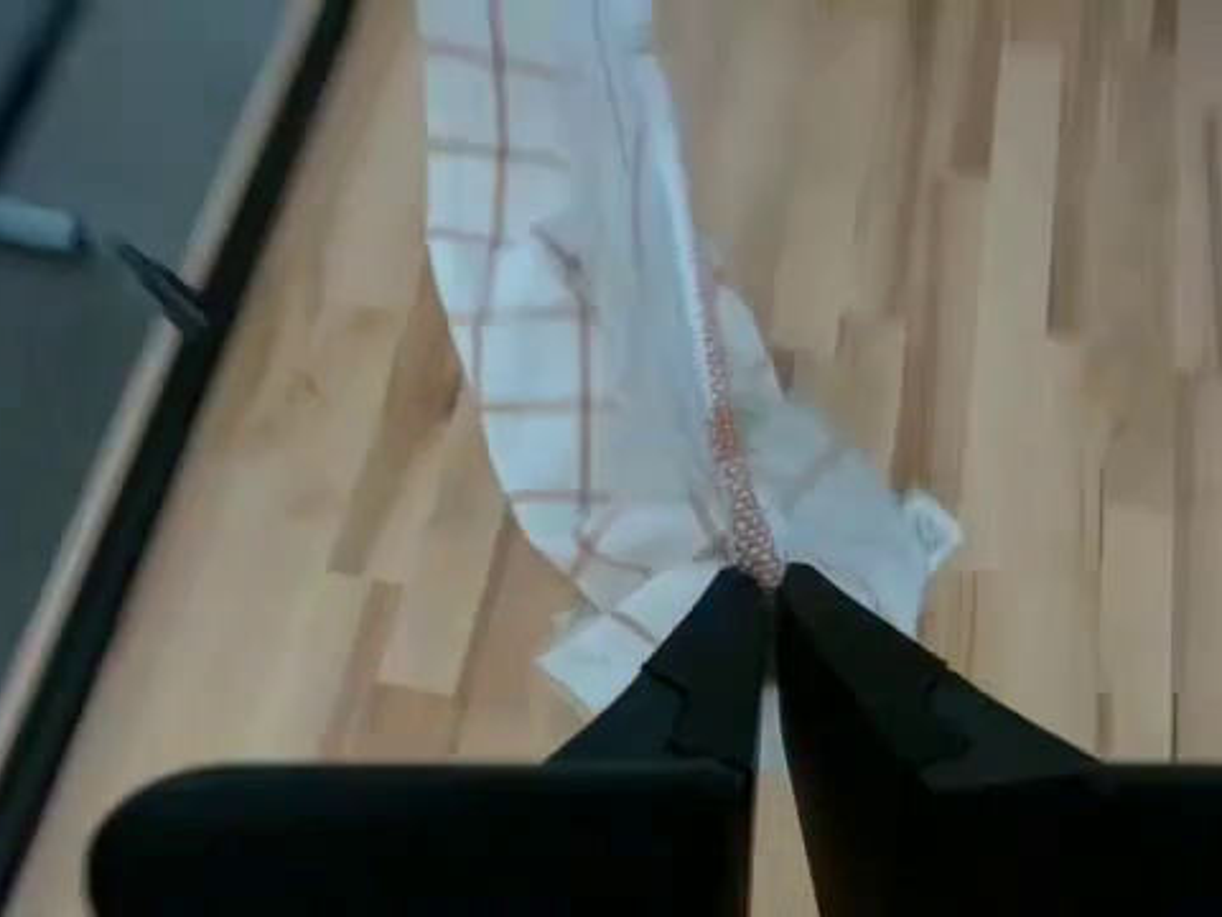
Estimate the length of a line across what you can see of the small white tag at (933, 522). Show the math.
True size ≈ 4.1 cm
Edges: (920, 493), (948, 556)
Apparent size = √((948 − 920)² + (556 − 493)²) = 69 px
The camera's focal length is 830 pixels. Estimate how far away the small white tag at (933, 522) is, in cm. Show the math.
Depth = focal length × true size ÷ apparent size = 830 × 4.1 ÷ 69 = 49.3 cm
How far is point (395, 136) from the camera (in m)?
0.550
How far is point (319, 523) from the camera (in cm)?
47.2
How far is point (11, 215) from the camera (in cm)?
138.2
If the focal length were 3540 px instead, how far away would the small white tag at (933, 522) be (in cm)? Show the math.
Depth = focal length × true size ÷ apparent size = 3540 × 4.1 ÷ 69 = 210.3 cm
